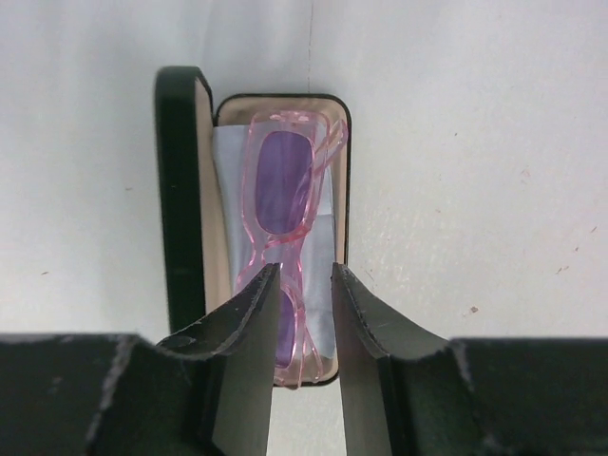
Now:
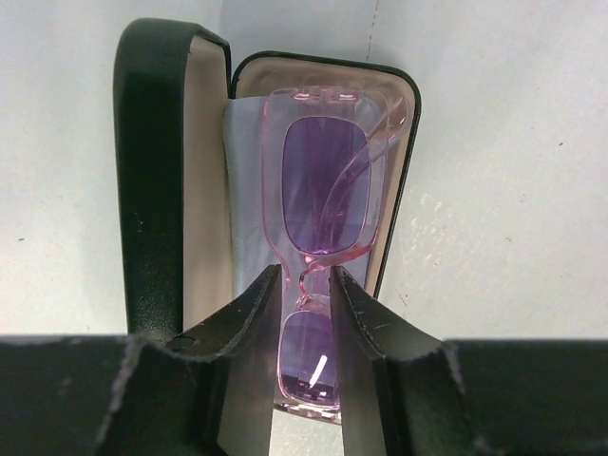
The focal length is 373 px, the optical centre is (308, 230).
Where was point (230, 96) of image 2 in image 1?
[215, 125]
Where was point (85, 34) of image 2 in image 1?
[100, 100]
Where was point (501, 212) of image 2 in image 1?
[427, 190]
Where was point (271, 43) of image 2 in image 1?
[239, 90]
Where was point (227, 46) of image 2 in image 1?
[209, 89]
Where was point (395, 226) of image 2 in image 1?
[350, 213]
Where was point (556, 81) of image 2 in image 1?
[441, 92]
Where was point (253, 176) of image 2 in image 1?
[237, 183]
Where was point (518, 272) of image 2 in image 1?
[452, 236]
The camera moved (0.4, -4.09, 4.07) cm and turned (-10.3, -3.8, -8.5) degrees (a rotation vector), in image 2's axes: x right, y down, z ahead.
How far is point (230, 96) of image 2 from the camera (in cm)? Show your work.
Match in image 1: (215, 125)
Lens distortion: small
With the camera's turn undone = (215, 125) rotated by (10.3, 3.8, 8.5) degrees = (258, 38)
Parallax in y = 38 − 96 = -58 px
Pixels from centre = 38 − 230 = -192 px
Depth = (focal length × move down − pixels from centre × move ahead) / parallax = (373 × (-4.09) − (-192) × 4.07) / (-58) = (-1525.57 − (-781.44)) / (-58) = -744.13 / (-58) = 12.8 cm
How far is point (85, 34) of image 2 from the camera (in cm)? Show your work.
Match in image 1: (100, 100)
Lens distortion: small
With the camera's turn undone = (100, 100) rotated by (10.3, 3.8, 8.5) degrees = (142, -5)
Parallax in x = 142 − 85 = 57 px
Pixels from centre = 142 − 308 = -166 px
Depth = (focal length × move right − pixels from centre × move ahead) / parallax = (373 × 0.4 − (-166) × 4.07) / 57 = (149.2 − (-675.62)) / 57 = 824.82 / 57 = 14.5 cm
